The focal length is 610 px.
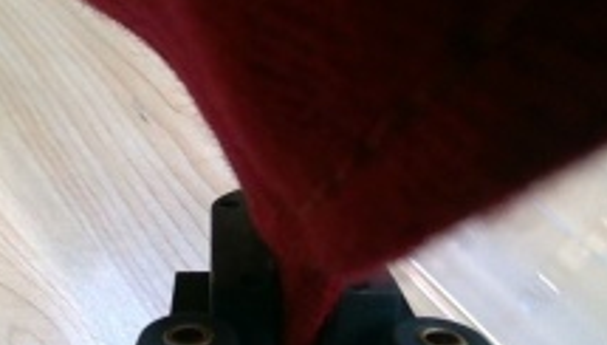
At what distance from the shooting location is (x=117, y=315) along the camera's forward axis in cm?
21.4

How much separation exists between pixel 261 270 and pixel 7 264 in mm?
165

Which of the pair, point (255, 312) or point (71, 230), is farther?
point (71, 230)

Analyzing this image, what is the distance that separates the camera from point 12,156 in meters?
0.249

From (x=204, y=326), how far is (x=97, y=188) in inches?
7.74

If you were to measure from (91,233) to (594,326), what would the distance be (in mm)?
244

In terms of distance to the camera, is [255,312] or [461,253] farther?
[461,253]

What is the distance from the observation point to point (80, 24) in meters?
0.338

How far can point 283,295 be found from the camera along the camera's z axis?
84 mm

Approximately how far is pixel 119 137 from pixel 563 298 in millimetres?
233

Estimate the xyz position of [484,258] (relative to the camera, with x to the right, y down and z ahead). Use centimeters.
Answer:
(8.8, 4.3, 31.4)

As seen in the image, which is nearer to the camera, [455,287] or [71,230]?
[71,230]

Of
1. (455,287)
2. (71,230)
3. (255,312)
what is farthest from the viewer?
(455,287)

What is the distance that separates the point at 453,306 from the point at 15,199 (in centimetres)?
19.6

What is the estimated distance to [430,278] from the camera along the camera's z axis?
11.34 inches

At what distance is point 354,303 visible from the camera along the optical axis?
0.262 ft

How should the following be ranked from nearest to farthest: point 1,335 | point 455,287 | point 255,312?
point 255,312
point 1,335
point 455,287

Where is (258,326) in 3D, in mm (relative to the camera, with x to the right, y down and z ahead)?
(-6, 21, 80)

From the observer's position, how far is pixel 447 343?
7.8 centimetres

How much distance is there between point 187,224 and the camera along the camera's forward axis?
26.0 cm

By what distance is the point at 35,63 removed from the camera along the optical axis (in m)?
0.299

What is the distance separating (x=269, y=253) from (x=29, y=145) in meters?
0.209

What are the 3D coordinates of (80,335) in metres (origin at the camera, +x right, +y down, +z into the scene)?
(-0.078, 0.057, 0.203)
